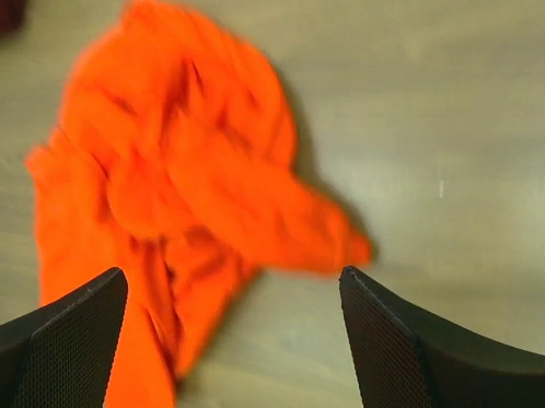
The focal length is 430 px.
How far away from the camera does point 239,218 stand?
28.3 cm

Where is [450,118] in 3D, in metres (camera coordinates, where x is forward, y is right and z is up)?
(0.277, 0.111, 0.053)

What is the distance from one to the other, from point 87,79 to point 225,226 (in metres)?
0.199

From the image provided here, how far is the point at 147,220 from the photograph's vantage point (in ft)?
1.085

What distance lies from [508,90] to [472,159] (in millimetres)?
44

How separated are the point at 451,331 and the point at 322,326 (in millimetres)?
230

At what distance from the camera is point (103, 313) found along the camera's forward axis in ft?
0.399

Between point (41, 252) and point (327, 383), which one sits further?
point (41, 252)

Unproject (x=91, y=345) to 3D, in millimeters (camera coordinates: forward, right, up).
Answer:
(112, -49, -38)

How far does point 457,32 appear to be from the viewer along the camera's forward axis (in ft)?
0.905

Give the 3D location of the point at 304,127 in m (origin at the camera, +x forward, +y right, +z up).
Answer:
(0.320, 0.023, 0.056)

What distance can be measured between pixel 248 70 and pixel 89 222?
179mm

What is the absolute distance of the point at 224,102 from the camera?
324mm

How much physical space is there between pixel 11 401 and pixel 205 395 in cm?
31.0

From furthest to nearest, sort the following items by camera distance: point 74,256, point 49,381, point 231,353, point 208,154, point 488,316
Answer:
point 74,256 → point 231,353 → point 208,154 → point 488,316 → point 49,381

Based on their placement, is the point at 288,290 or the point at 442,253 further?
the point at 288,290

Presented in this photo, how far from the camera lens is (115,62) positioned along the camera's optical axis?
1.170ft

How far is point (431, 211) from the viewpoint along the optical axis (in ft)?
0.919

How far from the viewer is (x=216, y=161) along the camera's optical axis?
0.300 m

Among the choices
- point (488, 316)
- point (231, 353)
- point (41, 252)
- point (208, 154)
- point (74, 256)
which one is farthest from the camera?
point (41, 252)

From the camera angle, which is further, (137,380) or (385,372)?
(137,380)

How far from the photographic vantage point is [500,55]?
265 millimetres

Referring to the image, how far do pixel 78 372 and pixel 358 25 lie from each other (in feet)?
0.925
